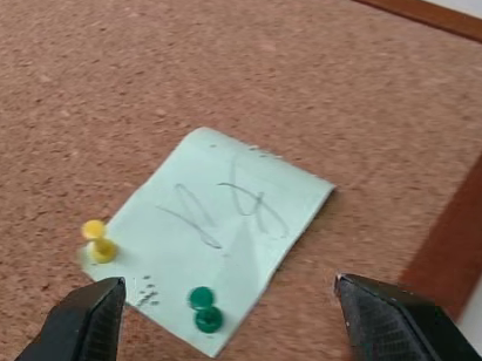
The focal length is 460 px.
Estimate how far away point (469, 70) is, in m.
0.191
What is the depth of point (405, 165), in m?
0.157
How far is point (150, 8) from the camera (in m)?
0.221
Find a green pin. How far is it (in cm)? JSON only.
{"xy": [204, 307], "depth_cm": 12.2}
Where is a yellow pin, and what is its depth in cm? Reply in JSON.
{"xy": [99, 240], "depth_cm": 13.1}
